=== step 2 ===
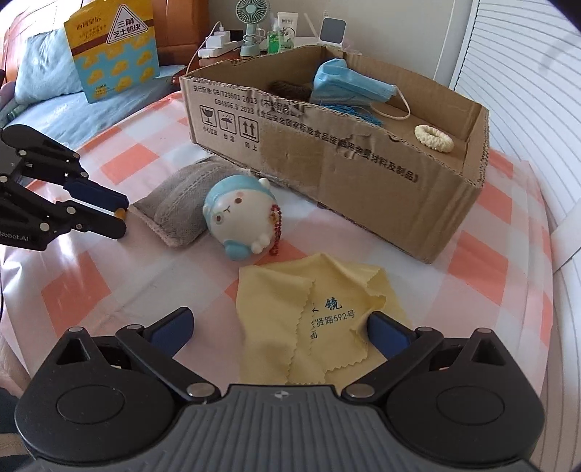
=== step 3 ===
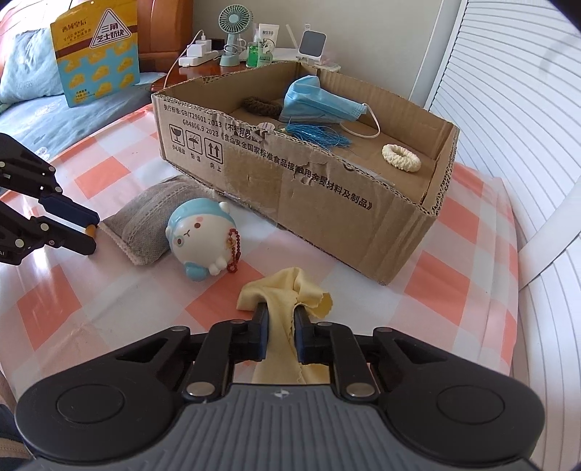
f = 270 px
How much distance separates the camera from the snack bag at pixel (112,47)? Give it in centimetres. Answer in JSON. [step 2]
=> {"result_cm": 46.4}
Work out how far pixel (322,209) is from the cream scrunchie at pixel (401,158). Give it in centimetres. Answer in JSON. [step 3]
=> {"result_cm": 15.8}
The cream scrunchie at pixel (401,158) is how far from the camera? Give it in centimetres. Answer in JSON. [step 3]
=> {"result_cm": 26.6}
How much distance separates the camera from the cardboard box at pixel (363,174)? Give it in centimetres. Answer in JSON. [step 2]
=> {"result_cm": 15.9}
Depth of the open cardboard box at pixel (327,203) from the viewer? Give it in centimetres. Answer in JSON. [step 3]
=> {"result_cm": 16.9}
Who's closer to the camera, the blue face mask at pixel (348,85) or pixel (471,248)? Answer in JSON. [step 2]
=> {"result": "pixel (471,248)"}
